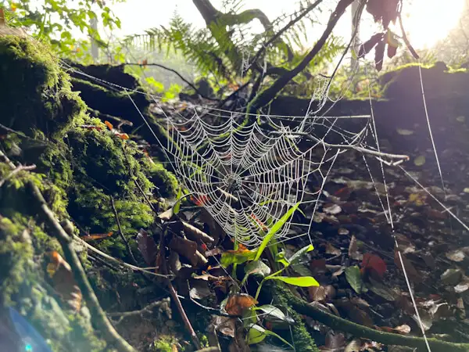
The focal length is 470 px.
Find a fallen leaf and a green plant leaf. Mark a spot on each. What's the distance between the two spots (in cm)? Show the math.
Fallen leaf: pixel (64, 281), depth ≈ 50.5 cm
Green plant leaf: pixel (275, 230), depth ≈ 73.0 cm
Offset across the image ≈ 24.9 cm
Depth offset = 73.0 − 50.5 = 22.5 cm
Straight-line distance = √(offset across the image² + depth offset²) = √(24.9² + 22.5²) = 33.6 cm
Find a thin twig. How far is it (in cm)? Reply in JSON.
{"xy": [175, 293], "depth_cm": 63.3}
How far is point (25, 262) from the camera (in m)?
0.471
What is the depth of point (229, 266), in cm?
73.4
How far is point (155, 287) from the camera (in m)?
0.638
